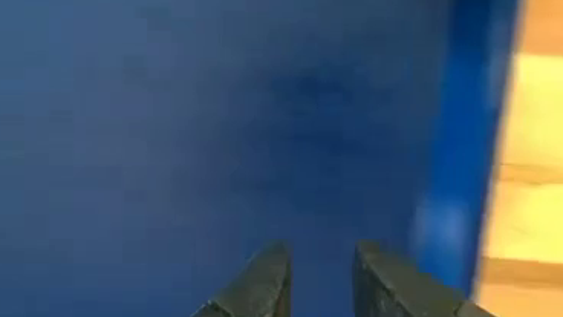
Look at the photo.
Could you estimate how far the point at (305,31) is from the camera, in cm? Looks like 21 centimeters.
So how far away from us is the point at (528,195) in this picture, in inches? Around 9 inches.
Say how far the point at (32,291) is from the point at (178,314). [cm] Around 7 centimeters, point to point.
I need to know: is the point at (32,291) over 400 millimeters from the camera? nope
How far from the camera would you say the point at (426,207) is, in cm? The camera is 22 centimeters from the point at (426,207).
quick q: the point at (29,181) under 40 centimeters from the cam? yep
